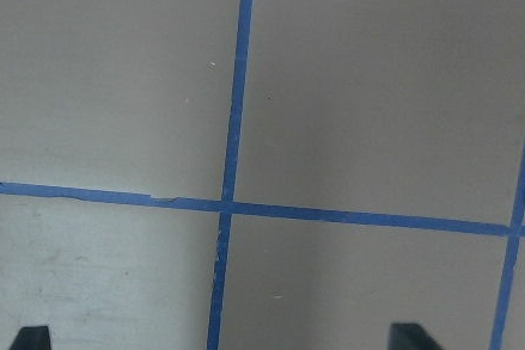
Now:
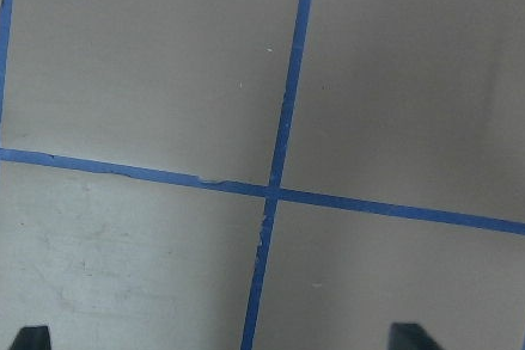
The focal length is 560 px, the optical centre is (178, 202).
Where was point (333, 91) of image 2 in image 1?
[279, 101]
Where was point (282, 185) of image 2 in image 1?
[235, 199]
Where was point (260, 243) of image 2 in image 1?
[217, 258]
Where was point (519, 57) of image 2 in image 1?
[465, 56]
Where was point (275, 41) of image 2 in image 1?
[218, 54]
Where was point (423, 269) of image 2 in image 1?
[383, 274]
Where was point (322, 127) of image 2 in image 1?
[271, 138]
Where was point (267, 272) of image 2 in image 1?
[226, 288]
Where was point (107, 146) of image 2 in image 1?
[55, 170]
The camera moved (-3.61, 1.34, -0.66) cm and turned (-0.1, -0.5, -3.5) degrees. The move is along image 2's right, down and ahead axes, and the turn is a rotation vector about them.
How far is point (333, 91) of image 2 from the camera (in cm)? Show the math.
Same point in image 1: (279, 101)
Lens distortion: small
Corrected for the turn = (279, 101) rotated by (0.1, 0.5, 3.5) degrees = (290, 106)
Parallax in x = 290 − 333 = -43 px
Pixels from centre = 290 − 178 = 112 px
Depth = (focal length × move right − pixels from centre × move ahead) ÷ parallax = (560 × (-3.61) − 112 × (-0.66)) ÷ (-43) = (-2021.6 − (-73.92)) ÷ (-43) = -1947.68 ÷ (-43) = 45.3 cm
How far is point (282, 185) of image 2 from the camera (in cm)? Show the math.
Same point in image 1: (235, 199)
Lens distortion: small
Corrected for the turn = (235, 199) rotated by (0.1, 0.5, 3.5) degrees = (240, 202)
Parallax in x = 240 − 282 = -42 px
Pixels from centre = 240 − 178 = 62 px
Depth = (focal length × move right − pixels from centre × move ahead) ÷ parallax = (560 × (-3.61) − 62 × (-0.66)) ÷ (-42) = (-2021.6 − (-40.92)) ÷ (-42) = -1980.68 ÷ (-42) = 47.2 cm
